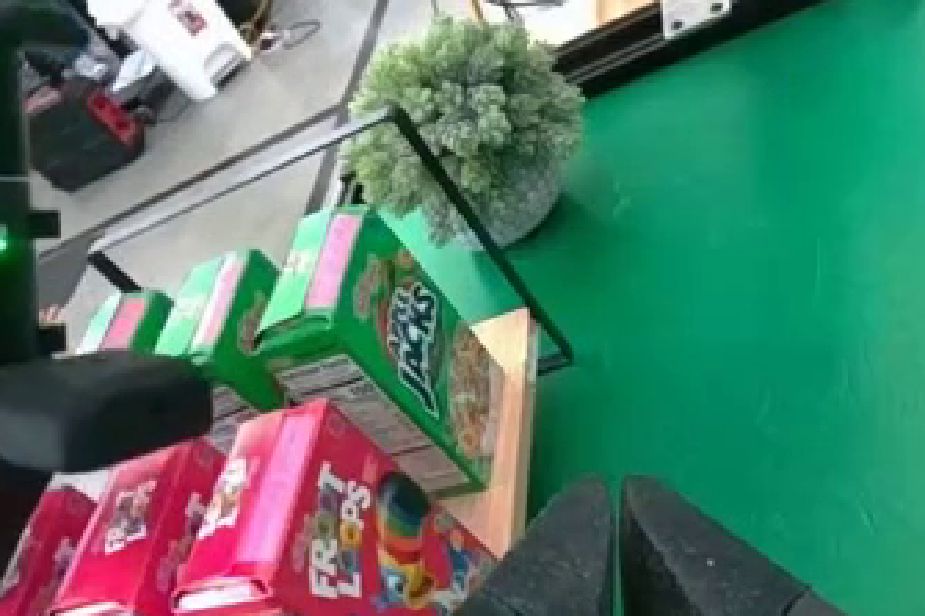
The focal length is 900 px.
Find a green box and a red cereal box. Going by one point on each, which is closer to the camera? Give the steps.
Green box: at (368, 343), depth ≈ 35.3 cm
Red cereal box: at (111, 614), depth ≈ 28.8 cm
Comparison: 28.8 < 35.3
Closer: red cereal box
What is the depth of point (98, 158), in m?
3.732
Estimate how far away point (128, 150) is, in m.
3.703
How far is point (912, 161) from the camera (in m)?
0.470
